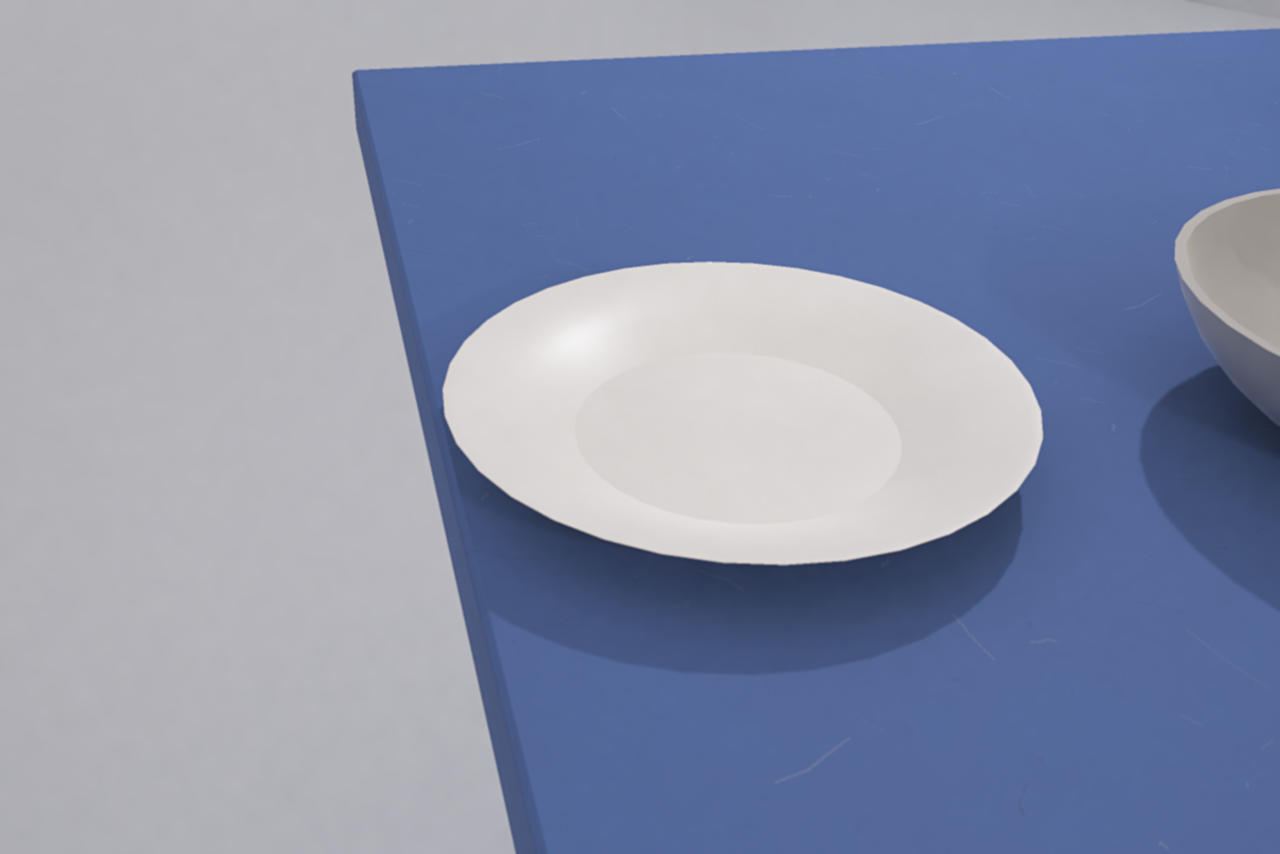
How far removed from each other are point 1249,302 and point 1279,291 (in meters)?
0.015

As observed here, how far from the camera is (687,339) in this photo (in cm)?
42.4

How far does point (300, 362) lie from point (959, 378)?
140.3cm

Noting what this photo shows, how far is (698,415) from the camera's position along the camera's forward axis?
0.392 metres

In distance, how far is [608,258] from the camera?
0.486 metres

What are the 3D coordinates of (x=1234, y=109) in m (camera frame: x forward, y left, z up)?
(0.638, -0.262, 0.140)

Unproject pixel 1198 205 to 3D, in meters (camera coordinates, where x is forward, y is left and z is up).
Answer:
(0.541, -0.208, 0.083)

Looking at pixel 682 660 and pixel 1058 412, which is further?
pixel 1058 412

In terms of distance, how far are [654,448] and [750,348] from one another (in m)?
0.062

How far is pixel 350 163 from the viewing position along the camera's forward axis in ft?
7.404

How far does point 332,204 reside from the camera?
2.116 metres

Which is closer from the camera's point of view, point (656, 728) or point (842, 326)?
point (656, 728)

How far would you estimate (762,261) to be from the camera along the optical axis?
48.7cm

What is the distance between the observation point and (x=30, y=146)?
2.279m

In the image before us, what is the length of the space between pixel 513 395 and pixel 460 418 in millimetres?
25

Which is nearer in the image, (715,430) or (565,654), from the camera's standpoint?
(565,654)

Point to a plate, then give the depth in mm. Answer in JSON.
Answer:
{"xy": [742, 413], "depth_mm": 393}

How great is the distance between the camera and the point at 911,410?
39.2 centimetres
